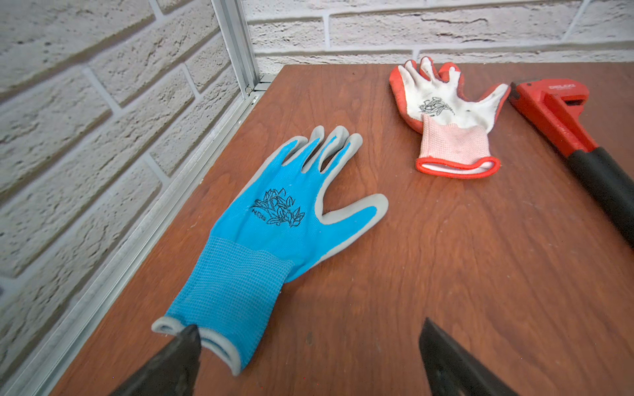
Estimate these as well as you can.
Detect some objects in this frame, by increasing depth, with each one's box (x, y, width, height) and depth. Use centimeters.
1. blue glove: [152, 126, 236, 249]; 18.5 cm
2. white and red glove: [390, 57, 120, 122]; 22.6 cm

